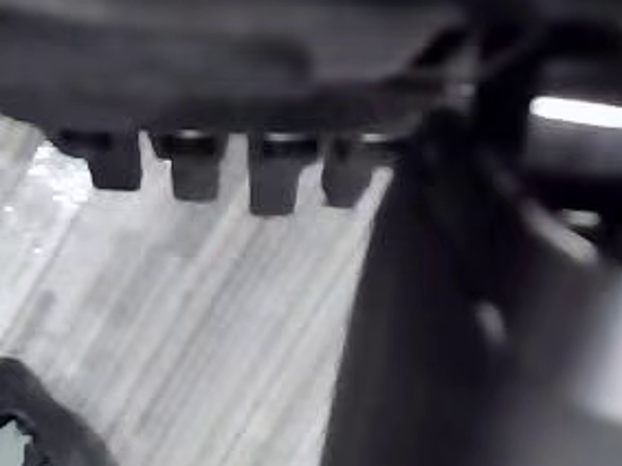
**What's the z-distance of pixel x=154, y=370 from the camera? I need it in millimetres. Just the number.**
603

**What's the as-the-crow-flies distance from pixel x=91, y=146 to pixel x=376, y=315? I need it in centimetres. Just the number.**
6.2

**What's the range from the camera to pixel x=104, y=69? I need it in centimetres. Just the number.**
5.9

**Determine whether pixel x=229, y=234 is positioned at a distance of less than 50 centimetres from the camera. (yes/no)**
No

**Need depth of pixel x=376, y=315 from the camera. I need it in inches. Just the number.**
2.5

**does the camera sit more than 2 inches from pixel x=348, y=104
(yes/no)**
Yes

